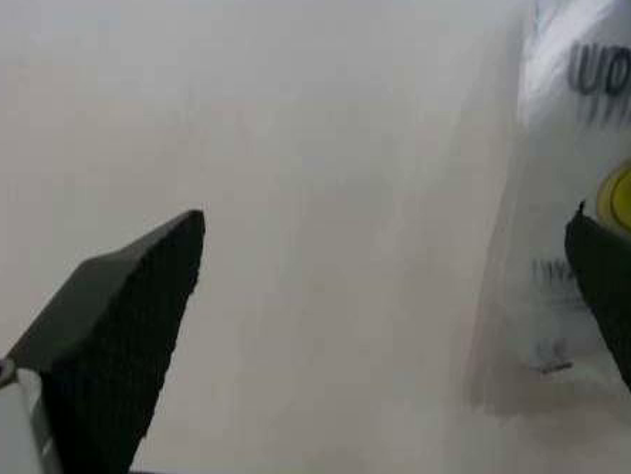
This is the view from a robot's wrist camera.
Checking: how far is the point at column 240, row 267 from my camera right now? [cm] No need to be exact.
The camera is 51 centimeters from the point at column 240, row 267.

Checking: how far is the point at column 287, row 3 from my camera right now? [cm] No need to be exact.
The camera is 42 centimeters from the point at column 287, row 3.

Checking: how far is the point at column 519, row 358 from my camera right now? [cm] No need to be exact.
The camera is 44 centimeters from the point at column 519, row 358.

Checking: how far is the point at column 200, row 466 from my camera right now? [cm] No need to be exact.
The camera is 59 centimeters from the point at column 200, row 466.

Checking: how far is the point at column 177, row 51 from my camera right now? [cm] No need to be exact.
The camera is 45 centimeters from the point at column 177, row 51.

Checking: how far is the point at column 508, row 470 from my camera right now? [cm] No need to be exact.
The camera is 55 centimeters from the point at column 508, row 470.

